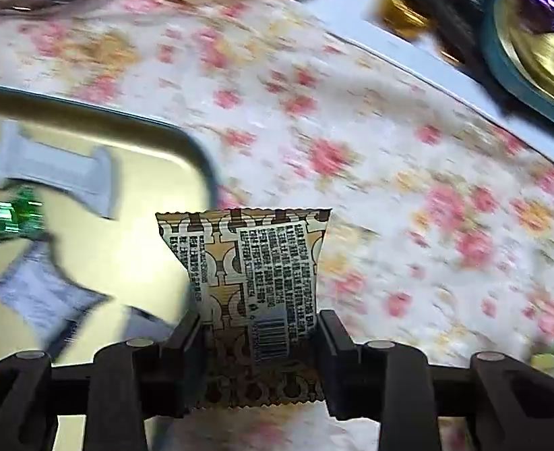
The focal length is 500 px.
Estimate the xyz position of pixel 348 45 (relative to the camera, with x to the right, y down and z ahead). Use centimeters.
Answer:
(4.3, -10.6, 28.3)

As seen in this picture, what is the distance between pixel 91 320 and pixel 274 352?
0.148 m

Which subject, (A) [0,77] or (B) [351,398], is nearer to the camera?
(B) [351,398]

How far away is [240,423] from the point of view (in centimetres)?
25.8

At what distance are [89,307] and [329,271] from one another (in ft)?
0.434

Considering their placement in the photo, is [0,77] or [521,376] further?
[0,77]

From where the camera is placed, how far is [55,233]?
10.31 inches

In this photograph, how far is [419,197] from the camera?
0.288 m

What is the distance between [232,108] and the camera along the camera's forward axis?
0.285 meters

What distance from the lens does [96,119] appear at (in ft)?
0.861

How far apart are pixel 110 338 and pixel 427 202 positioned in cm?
19.6

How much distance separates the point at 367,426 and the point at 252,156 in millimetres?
166

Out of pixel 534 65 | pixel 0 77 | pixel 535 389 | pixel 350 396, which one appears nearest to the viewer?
pixel 535 389

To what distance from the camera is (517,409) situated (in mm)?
73

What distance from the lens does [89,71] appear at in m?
0.275

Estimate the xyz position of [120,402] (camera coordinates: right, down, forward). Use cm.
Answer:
(-2.6, 3.0, 7.9)

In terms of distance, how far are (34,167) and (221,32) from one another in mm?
129

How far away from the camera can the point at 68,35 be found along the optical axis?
265 mm

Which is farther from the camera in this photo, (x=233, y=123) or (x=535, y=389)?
(x=233, y=123)

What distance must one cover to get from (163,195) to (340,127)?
0.355ft

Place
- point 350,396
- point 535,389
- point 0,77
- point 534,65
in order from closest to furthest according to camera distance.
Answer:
point 535,389, point 350,396, point 534,65, point 0,77

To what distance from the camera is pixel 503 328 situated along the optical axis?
28.0cm

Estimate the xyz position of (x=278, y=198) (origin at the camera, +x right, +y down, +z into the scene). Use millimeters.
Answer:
(1, -15, 280)
